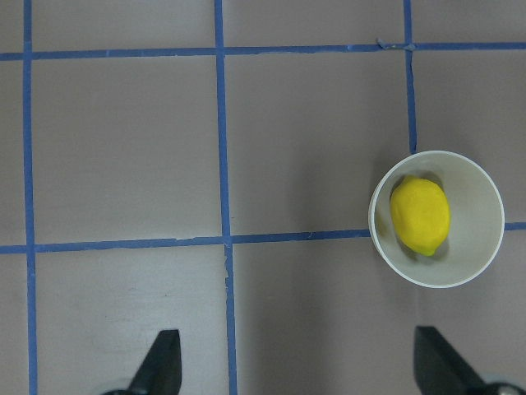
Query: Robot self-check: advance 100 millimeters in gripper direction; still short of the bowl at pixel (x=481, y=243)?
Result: Yes
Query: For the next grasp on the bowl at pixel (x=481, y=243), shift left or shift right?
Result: right
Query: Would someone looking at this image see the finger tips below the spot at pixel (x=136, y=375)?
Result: No
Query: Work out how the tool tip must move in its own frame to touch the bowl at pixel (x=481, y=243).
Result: Right: 235 millimeters, down: 25 millimeters and forward: 281 millimeters
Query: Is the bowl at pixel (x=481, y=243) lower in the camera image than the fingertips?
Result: No
